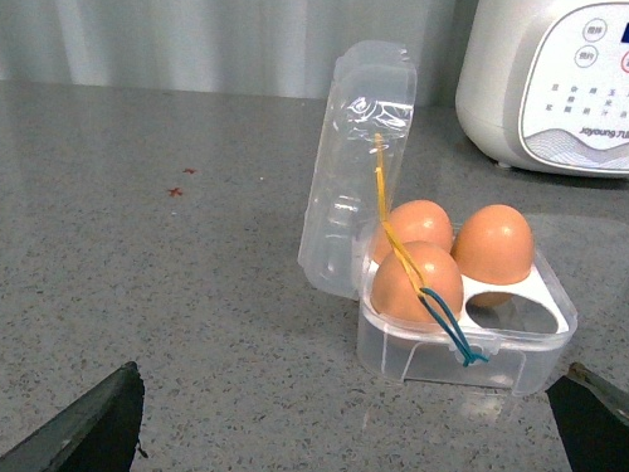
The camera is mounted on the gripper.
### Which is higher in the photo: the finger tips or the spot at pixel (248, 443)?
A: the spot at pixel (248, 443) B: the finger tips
B

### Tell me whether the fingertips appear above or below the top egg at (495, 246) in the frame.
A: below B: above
A

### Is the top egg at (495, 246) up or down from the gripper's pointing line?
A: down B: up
A

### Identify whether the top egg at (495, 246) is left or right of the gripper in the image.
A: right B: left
A

